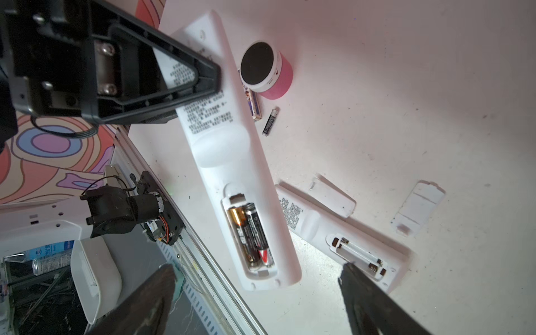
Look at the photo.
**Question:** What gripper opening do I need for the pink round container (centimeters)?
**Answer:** approx. 7.8 cm

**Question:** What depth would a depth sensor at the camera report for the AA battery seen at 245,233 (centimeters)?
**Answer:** approx. 13.4 cm

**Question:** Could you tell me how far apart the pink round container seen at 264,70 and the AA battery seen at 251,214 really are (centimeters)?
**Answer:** approx. 19.4 cm

